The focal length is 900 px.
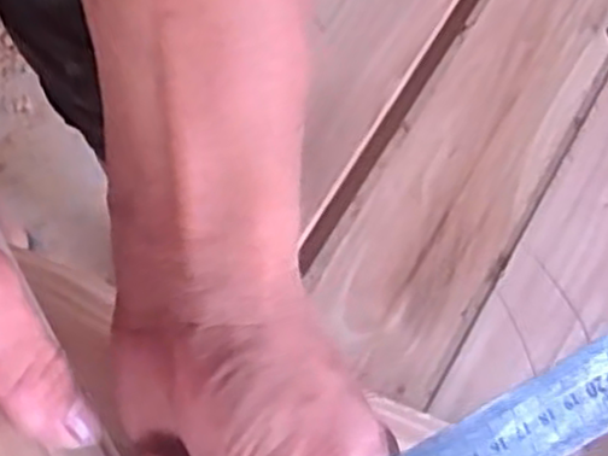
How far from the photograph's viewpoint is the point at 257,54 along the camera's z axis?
0.881ft

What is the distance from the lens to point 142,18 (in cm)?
26.7

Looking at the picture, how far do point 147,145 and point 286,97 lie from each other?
44mm

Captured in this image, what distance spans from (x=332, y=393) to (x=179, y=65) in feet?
0.347

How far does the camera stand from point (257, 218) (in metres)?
0.269

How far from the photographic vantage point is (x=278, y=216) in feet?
0.896

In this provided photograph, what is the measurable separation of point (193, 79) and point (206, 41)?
11 millimetres

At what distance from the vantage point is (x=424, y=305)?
1.393 ft

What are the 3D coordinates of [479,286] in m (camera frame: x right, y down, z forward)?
(0.084, 0.029, 0.432)

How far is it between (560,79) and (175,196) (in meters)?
0.279

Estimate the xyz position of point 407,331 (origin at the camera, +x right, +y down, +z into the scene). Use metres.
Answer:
(0.048, 0.050, 0.422)

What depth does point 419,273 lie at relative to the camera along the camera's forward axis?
43.1 centimetres

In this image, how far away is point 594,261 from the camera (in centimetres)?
43.5

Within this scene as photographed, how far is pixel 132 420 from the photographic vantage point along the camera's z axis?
11.22 inches

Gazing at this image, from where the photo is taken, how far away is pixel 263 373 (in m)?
0.254

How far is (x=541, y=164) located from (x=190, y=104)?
0.246 metres

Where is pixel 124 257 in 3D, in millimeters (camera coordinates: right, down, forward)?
(-57, 10, 284)
